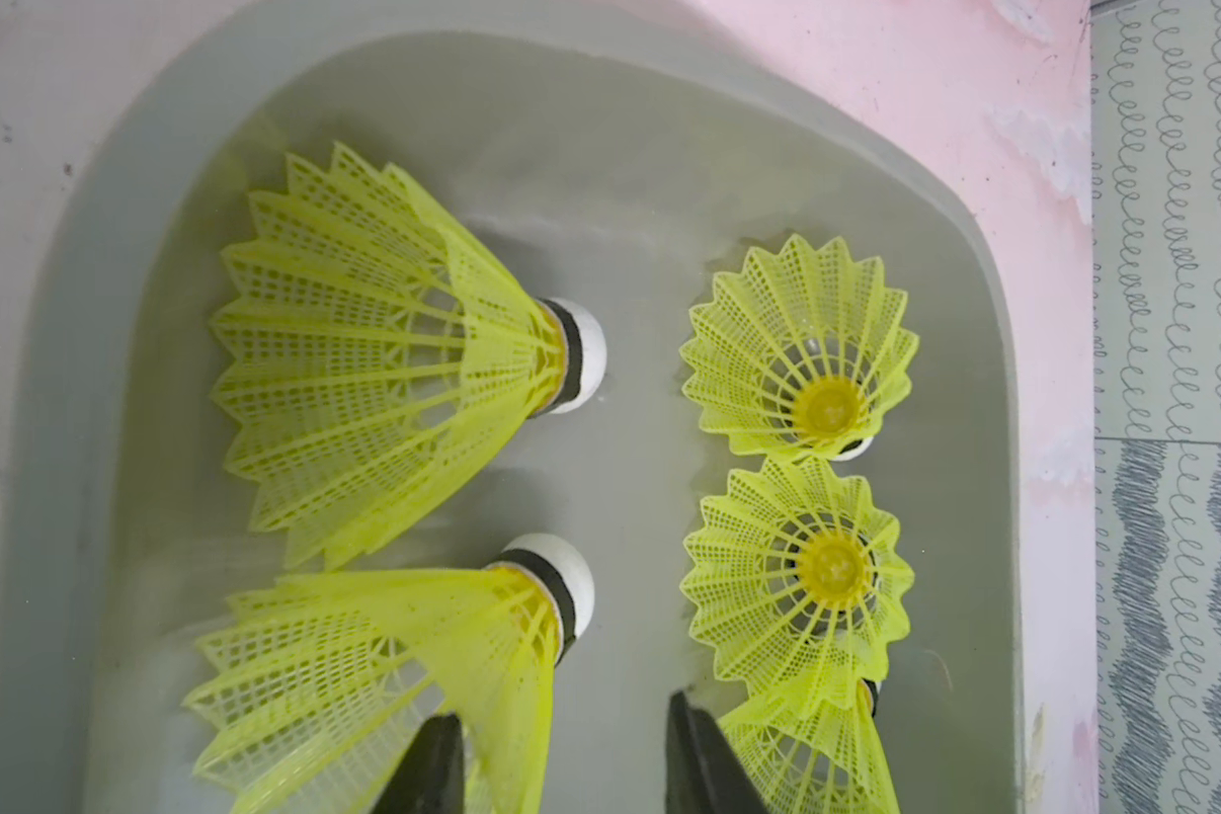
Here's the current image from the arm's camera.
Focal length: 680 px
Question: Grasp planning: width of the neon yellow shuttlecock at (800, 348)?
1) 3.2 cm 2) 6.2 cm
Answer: 2)

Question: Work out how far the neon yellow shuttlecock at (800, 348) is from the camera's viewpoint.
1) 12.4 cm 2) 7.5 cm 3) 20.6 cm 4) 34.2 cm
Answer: 3)

